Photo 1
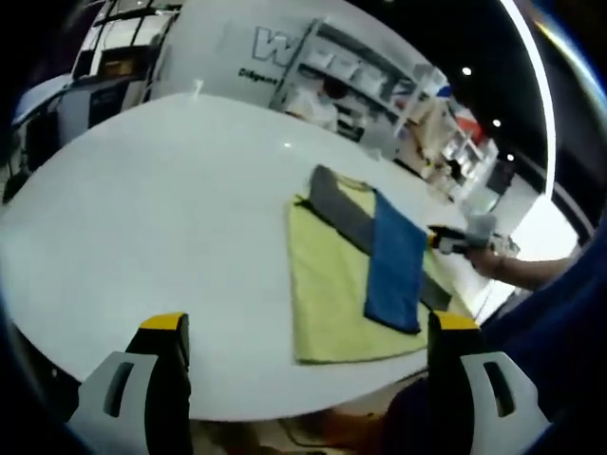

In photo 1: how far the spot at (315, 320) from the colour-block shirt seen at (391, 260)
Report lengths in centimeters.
About 18.8 cm.
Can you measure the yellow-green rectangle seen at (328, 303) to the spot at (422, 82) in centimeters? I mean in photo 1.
About 303.8 cm.
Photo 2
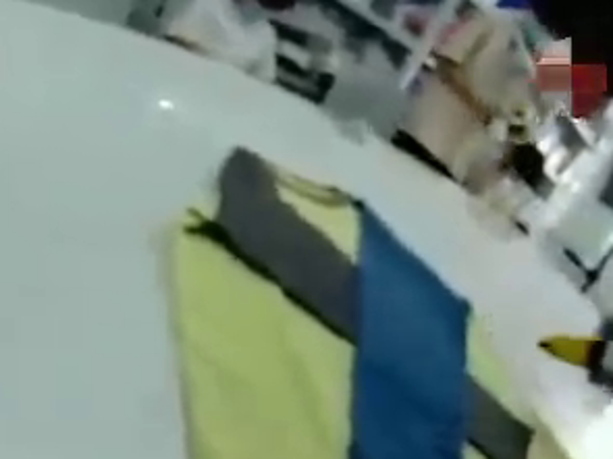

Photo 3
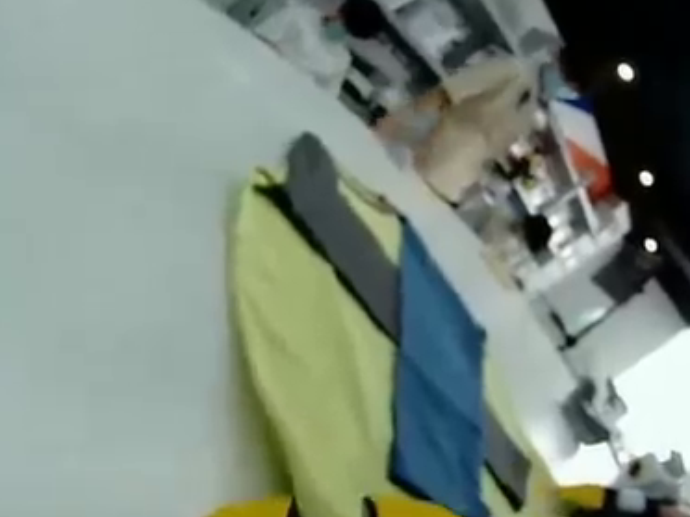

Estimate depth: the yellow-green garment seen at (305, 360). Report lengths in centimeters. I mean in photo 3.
About 17.2 cm.
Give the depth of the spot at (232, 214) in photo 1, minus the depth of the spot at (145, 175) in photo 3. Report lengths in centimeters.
6.7 cm.
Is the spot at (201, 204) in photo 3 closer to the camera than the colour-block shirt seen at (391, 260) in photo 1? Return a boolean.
True
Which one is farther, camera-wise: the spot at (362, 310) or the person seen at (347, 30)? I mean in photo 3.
The person seen at (347, 30).
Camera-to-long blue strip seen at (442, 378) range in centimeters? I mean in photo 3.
About 27.4 cm.
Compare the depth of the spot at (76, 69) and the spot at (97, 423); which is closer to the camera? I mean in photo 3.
The spot at (97, 423).
